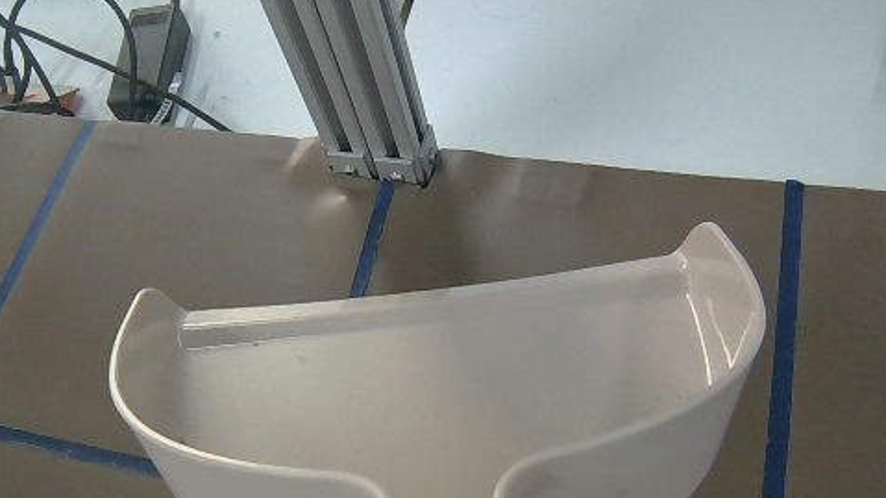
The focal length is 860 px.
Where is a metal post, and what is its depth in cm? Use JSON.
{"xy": [339, 50], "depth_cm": 45.5}
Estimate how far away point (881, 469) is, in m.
0.41
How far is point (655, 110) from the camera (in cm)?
62.4
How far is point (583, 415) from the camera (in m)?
0.25
